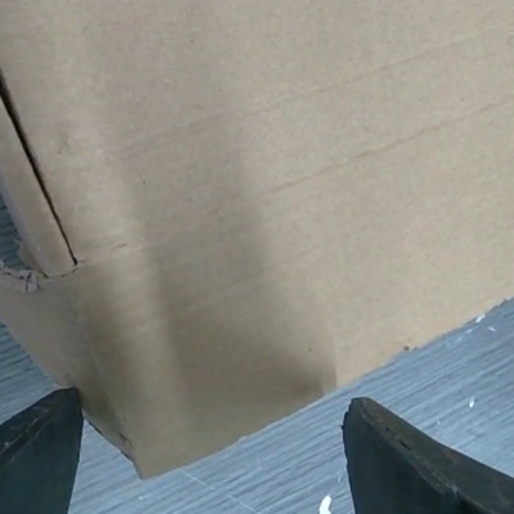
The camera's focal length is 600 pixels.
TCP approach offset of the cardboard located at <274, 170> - 2.6 cm.
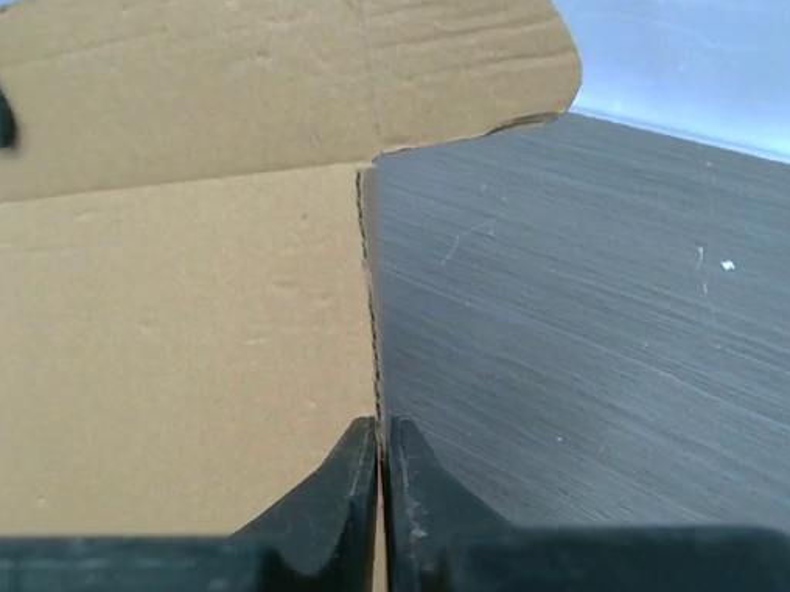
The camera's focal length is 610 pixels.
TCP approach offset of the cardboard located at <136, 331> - 5.1 cm.
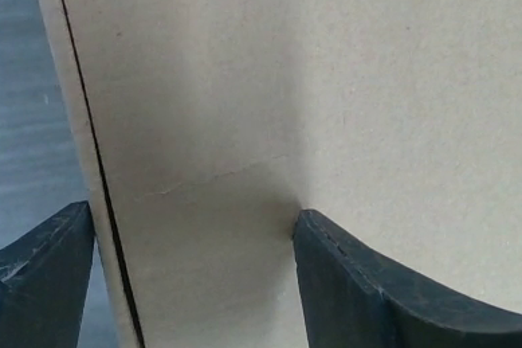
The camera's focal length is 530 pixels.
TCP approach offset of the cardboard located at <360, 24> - 3.7 cm.
